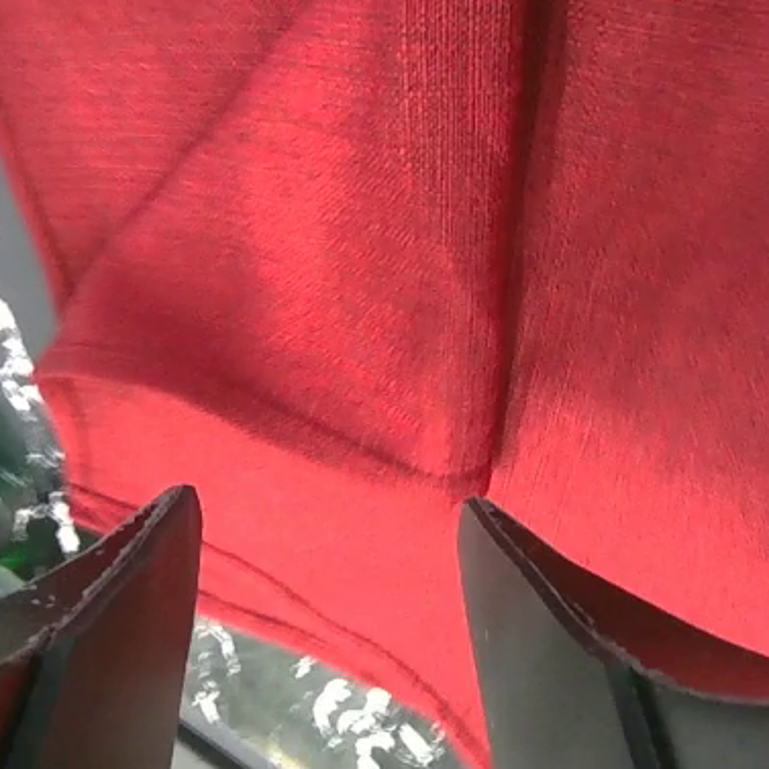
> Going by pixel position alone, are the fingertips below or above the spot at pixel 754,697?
above
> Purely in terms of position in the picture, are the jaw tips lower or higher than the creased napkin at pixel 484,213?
lower
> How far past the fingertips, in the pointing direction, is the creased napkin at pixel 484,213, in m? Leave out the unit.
0.043
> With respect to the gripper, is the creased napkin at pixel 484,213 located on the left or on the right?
right
